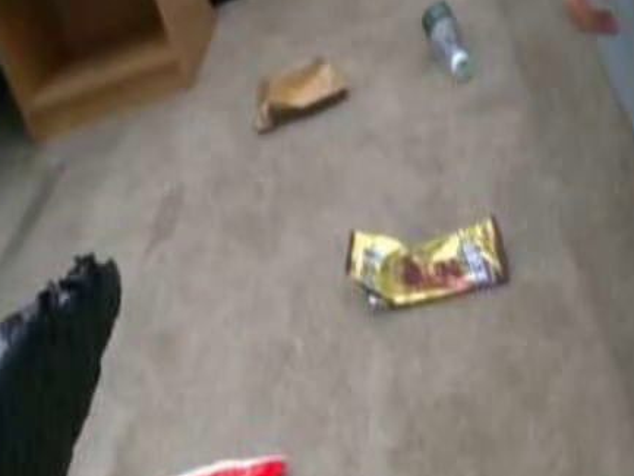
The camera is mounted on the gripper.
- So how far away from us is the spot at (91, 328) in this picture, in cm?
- 11.4 cm
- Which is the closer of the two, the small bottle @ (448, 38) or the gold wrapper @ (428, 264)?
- the gold wrapper
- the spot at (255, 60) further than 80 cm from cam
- yes
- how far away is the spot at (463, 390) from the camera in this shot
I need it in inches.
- 30.5 in
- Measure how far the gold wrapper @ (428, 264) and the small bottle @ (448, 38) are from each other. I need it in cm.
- 46.3 cm
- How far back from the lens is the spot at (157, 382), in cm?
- 96.1 cm
